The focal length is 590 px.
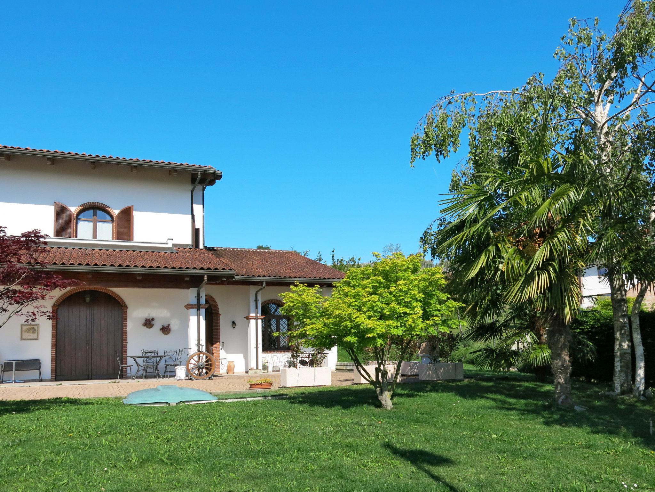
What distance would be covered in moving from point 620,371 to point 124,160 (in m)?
15.5

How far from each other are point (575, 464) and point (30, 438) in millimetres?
7020

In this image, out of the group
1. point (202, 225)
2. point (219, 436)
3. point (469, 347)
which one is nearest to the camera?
point (219, 436)

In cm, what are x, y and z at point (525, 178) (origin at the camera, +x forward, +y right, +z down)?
(1109, 374, -126)

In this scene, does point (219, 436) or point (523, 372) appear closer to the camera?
point (219, 436)

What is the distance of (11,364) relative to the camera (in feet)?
55.1

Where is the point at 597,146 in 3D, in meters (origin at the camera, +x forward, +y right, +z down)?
(13.31, 6.12, -2.25)

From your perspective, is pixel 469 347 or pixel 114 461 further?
pixel 469 347

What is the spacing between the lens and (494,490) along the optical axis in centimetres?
585

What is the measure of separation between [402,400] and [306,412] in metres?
2.55

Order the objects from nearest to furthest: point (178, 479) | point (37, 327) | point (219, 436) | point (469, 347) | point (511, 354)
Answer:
point (178, 479)
point (219, 436)
point (511, 354)
point (37, 327)
point (469, 347)

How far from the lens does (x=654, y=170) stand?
40.5 feet

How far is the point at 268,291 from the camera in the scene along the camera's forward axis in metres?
21.3

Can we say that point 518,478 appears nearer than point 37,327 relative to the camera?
Yes

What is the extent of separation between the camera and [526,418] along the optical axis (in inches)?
389

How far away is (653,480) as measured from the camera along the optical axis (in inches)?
245

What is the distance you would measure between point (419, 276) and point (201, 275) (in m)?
9.10

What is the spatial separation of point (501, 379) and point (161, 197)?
12.6 m

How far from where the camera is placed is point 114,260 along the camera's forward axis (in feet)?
56.5

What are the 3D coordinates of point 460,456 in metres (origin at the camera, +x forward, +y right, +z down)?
(7.19, 1.63, 2.57)

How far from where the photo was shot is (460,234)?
11.1 metres

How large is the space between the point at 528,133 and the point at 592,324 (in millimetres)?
6473

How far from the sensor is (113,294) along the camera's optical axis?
60.5 ft
